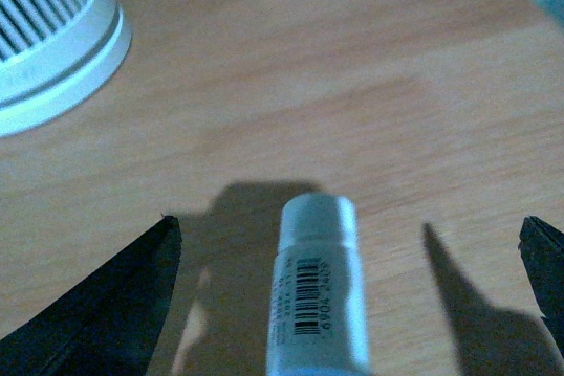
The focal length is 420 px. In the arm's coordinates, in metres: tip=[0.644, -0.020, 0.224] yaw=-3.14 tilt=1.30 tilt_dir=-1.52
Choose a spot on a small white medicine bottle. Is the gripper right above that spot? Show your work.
Small white medicine bottle: at (316, 303)
Going straight down, the gripper lands at: (362, 318)
Error right in the image ≈ -0.010 m
Error up in the image ≈ -0.010 m (measured parallel to the ground, though from here the point appears above the landing spot)
Image right, in the arm's axes = (cos(yaw), sin(yaw)) = (cos(-3.14), sin(-3.14)) = (-1.000, -0.002)
Image up, in the arm's axes = (-sin(yaw), cos(yaw)) = (0.002, -1.000)
Move = error right · image right + error up · image up = -0.010 · (-1.000, -0.002) + (-0.010) · (0.002, -1.000) = (0.010, 0.010) m
Goal = tip + move = (0.644, -0.020) + (0.010, 0.010) = (0.654, -0.010) m
Distance to move = √(0.010² + 0.010²) = 0.014 m
Lined up (within 0.02 m)? 0.014 < 0.02, so yes
